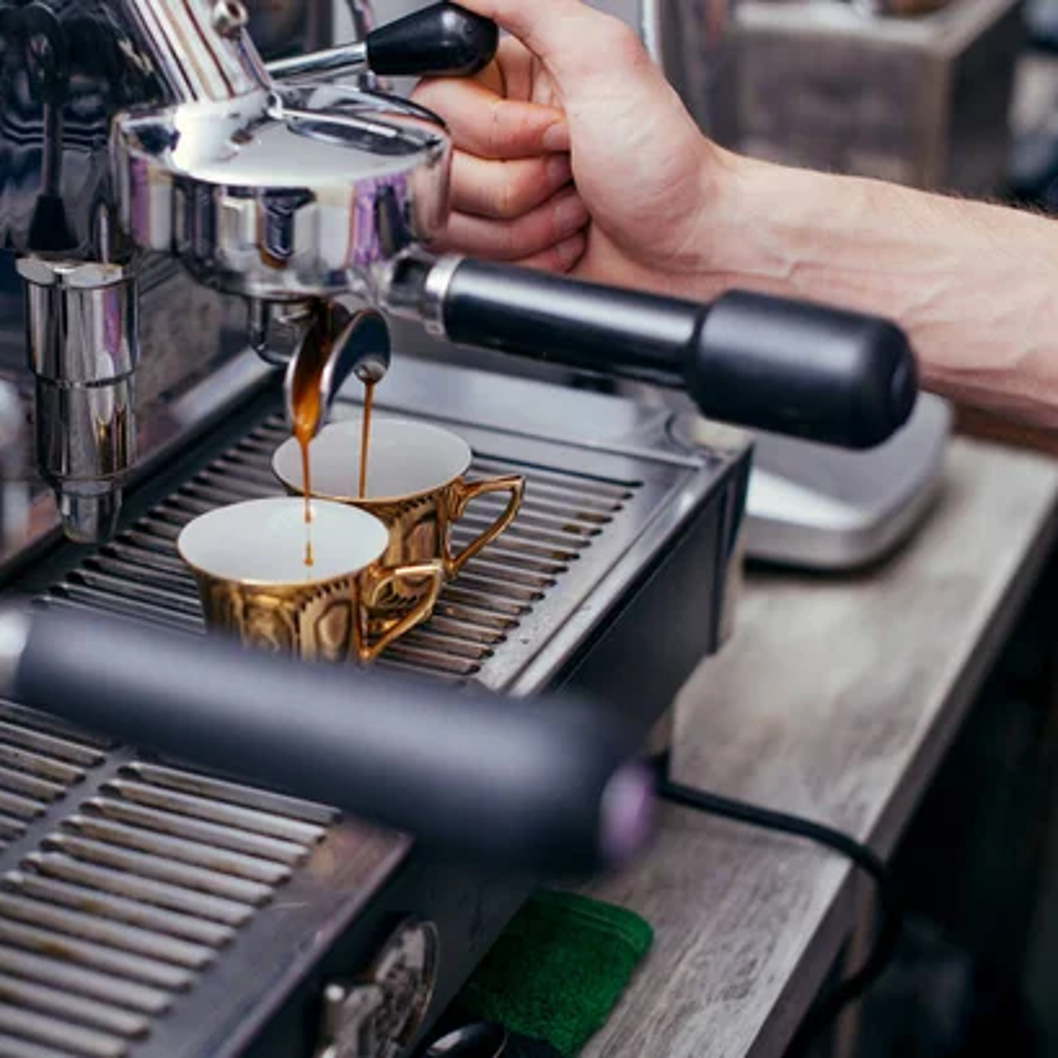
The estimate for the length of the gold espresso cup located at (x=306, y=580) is 3.1 in.
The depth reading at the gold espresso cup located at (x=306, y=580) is 33.0 in.
